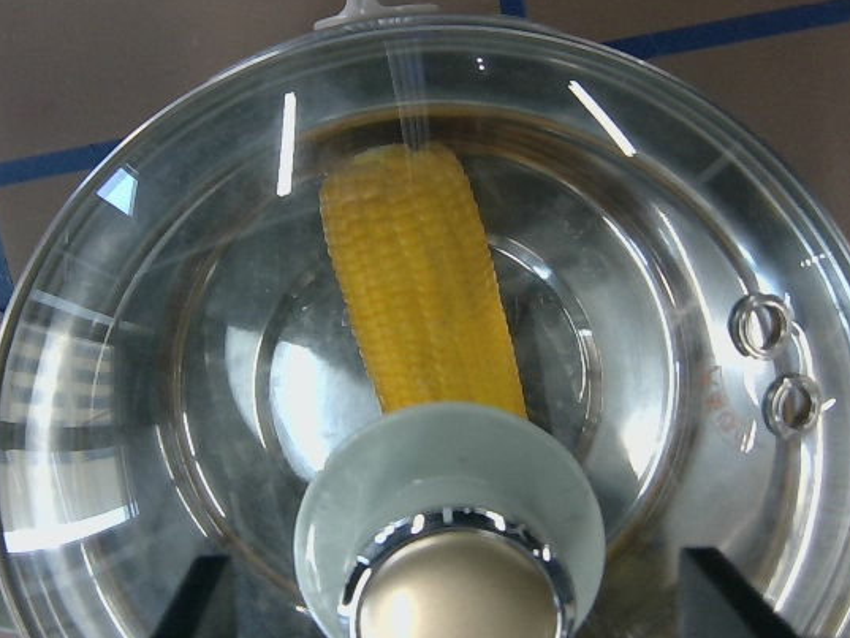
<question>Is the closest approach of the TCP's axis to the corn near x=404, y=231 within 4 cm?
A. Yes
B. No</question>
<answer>B</answer>
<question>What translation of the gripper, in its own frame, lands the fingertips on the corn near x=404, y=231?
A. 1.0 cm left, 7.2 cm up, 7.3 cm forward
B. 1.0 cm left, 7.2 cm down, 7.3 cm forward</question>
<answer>A</answer>
